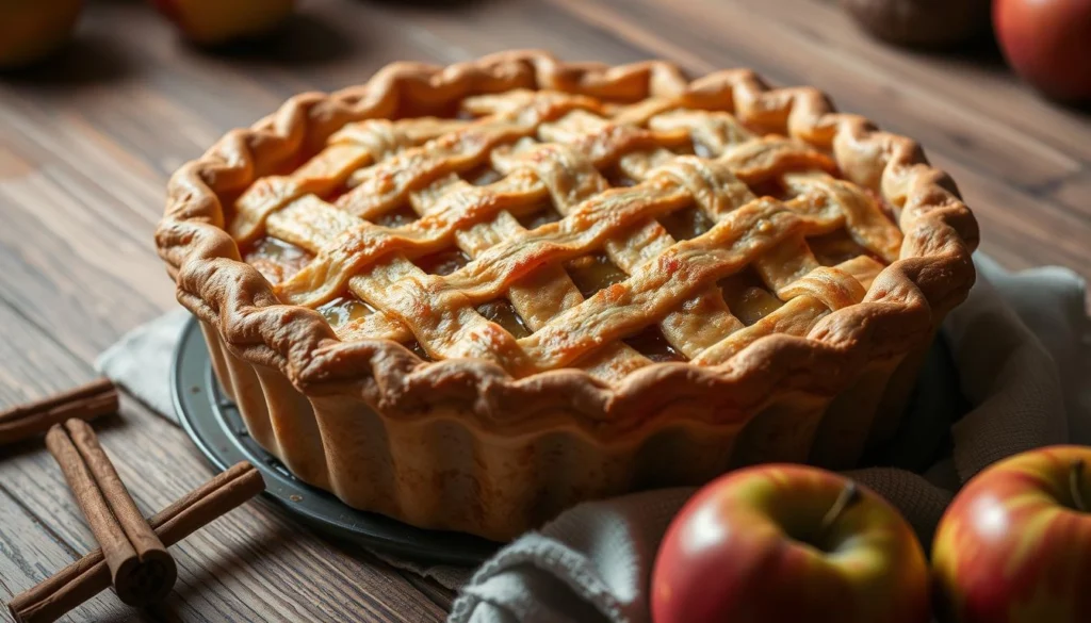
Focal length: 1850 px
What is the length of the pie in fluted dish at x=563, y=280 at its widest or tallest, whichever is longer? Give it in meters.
0.237
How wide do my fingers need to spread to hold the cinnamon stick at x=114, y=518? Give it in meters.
0.014
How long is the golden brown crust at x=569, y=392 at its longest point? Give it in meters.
0.237
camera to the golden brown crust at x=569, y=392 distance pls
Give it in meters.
0.504
